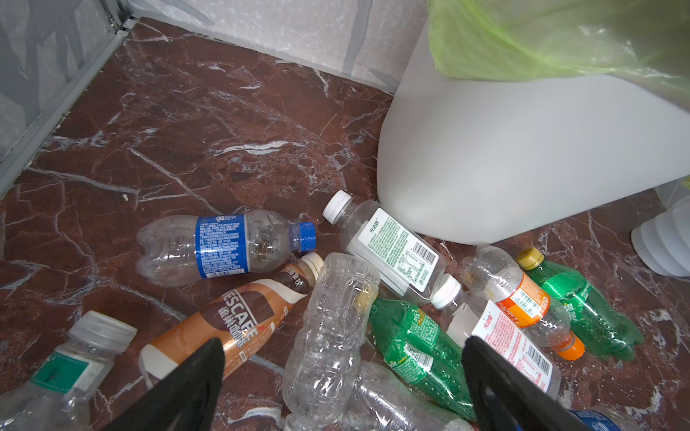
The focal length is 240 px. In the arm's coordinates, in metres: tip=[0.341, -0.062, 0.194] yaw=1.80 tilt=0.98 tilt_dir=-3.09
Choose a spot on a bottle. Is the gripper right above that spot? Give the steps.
Bottle: at (195, 247)
Going straight down, the gripper lands at: (300, 354)
Error right in the image ≈ -0.100 m
Error up in the image ≈ 0.079 m
Image right, in the arm's axes = (cos(yaw), sin(yaw)) = (cos(1.80), sin(1.80)) = (-0.227, 0.974)
Image up, in the arm's axes = (-sin(yaw), cos(yaw)) = (-0.974, -0.227)
Move = error right × image right + error up × image up = -0.100 × (-0.227, 0.974) + 0.079 × (-0.974, -0.227) = (-0.054, -0.115) m
New position = tip + move = (0.341, -0.062) + (-0.054, -0.115) = (0.287, -0.177) m
Length of the move = √((-0.054)² + (-0.115)²) = 0.127 m
Lined up (within 0.02 m)? 0.127 ≥ 0.02, so no
